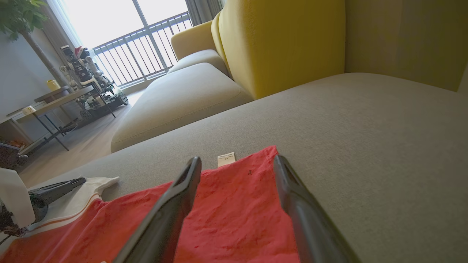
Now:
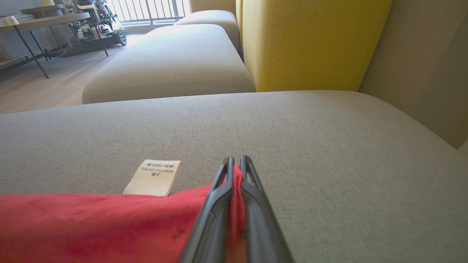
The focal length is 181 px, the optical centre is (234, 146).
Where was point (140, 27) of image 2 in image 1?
[137, 86]
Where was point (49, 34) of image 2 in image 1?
[61, 113]
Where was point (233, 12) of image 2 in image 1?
[213, 48]
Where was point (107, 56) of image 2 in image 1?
[115, 117]
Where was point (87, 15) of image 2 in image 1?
[91, 88]
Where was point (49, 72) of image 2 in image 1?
[68, 145]
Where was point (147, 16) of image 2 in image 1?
[140, 75]
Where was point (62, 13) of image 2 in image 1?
[68, 92]
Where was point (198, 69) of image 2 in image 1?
[202, 99]
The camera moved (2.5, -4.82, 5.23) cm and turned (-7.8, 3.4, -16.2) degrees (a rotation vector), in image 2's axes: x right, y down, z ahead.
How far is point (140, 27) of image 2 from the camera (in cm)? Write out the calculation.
In image 1: (137, 86)
Lens distortion: small
Corrected for the turn = (137, 86) rotated by (7.8, -3.4, 16.2) degrees = (142, 25)
Parallax in x = 142 - 140 = 2 px, too small to triangulate
Depth by eye ≈ 324.9 cm
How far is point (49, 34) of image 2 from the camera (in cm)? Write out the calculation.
In image 1: (61, 113)
Lens distortion: too large to triangulate
Depth by eye ≈ 229.1 cm
